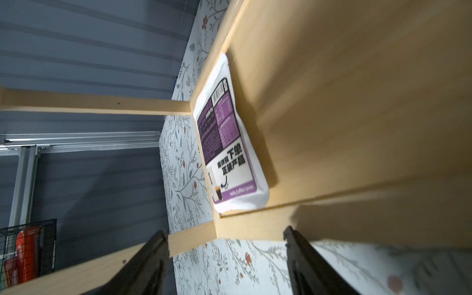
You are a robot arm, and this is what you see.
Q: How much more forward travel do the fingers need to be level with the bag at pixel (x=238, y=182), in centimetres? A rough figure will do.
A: Around 5 centimetres
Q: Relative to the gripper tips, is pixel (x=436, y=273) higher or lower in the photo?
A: Lower
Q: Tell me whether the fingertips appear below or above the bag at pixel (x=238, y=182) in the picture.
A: Below
